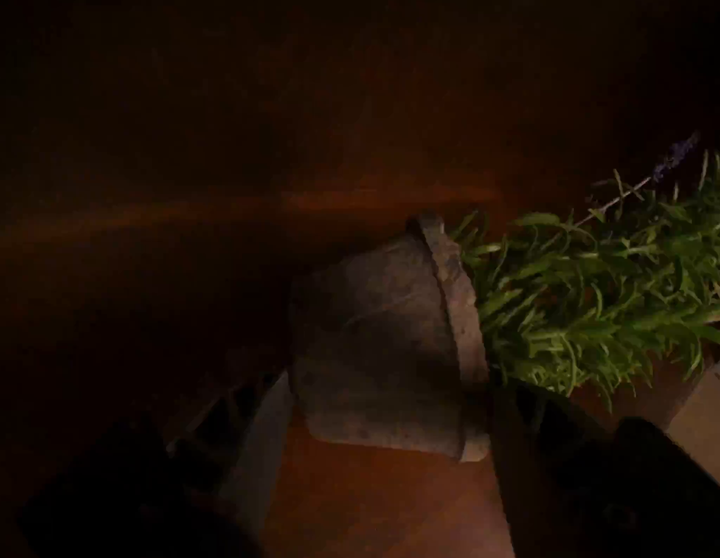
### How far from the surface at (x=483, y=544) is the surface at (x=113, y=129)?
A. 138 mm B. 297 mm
B.

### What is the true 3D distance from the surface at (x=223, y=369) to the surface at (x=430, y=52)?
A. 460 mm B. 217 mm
B.

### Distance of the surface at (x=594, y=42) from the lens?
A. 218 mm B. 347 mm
A.

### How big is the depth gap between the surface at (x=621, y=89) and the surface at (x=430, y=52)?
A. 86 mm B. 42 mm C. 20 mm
A.

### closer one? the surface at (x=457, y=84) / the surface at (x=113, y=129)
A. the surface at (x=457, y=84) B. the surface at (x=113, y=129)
B.

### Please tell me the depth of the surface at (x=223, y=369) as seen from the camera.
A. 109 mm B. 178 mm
B.

